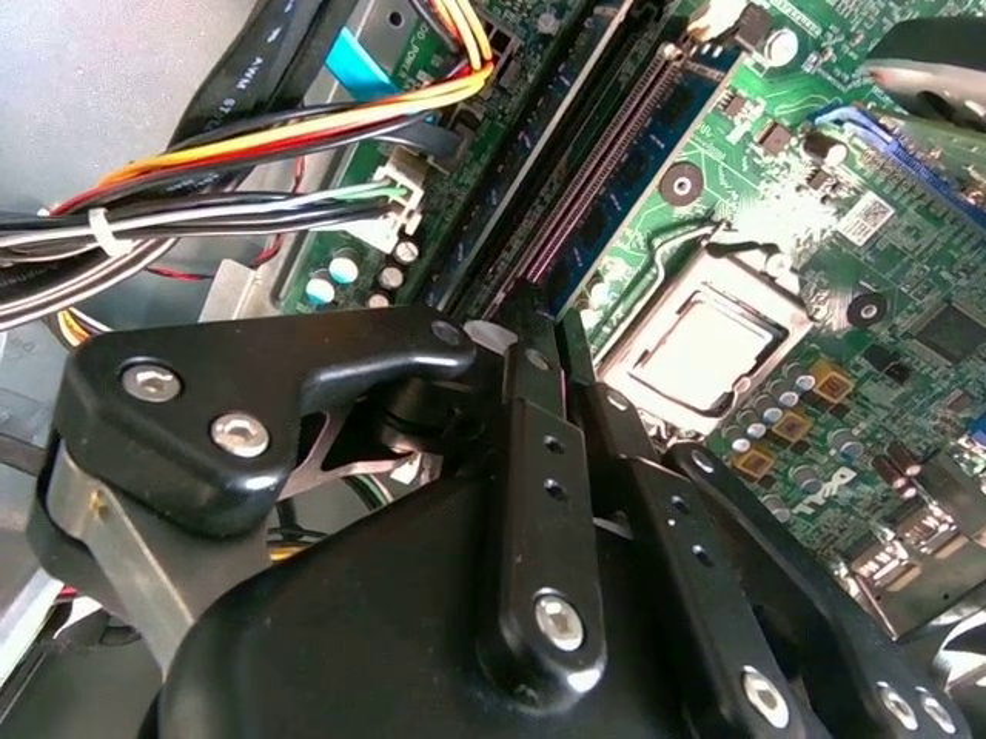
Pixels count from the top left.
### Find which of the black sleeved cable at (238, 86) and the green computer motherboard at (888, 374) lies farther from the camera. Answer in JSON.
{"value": "green computer motherboard"}

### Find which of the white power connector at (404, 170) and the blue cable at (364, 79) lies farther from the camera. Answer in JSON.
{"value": "white power connector"}

